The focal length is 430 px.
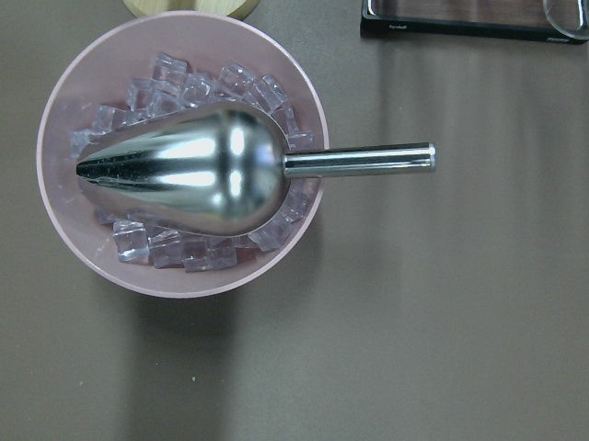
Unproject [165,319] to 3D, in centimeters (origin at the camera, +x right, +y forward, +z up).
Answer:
(-11.5, 37.5, -8.8)

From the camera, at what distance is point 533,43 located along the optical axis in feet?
1.301

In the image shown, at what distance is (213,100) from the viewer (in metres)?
0.329

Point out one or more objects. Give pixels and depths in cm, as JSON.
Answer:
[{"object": "scoop", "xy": [180, 175], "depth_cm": 28.0}]

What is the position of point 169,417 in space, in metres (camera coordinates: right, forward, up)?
(-0.109, 0.368, -0.172)

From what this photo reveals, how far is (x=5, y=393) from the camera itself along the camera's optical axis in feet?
1.211

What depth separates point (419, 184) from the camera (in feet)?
1.265

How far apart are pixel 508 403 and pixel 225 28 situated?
386 millimetres

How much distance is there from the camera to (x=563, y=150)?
0.388 metres

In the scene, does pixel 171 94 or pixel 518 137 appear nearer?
pixel 171 94

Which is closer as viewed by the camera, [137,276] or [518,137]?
[137,276]

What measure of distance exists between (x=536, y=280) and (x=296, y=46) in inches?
11.96

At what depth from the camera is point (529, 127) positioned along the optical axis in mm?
390

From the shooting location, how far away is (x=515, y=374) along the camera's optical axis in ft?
1.221

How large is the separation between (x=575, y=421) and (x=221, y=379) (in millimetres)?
312

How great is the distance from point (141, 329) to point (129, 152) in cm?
16.7

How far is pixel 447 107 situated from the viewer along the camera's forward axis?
39.1cm

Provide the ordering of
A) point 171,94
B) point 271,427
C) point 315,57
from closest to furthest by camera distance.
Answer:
point 171,94
point 271,427
point 315,57
